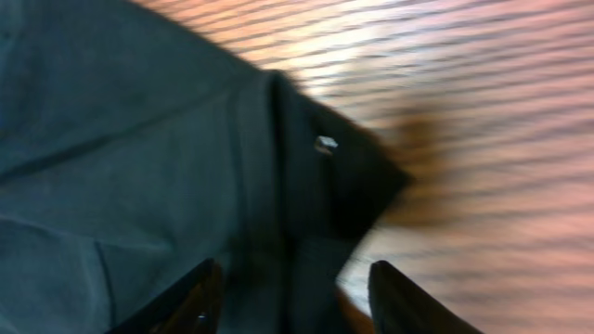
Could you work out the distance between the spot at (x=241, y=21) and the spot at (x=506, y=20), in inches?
3.5 inches

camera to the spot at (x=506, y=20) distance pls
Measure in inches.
3.6 inches

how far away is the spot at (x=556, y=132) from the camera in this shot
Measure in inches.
3.7 inches

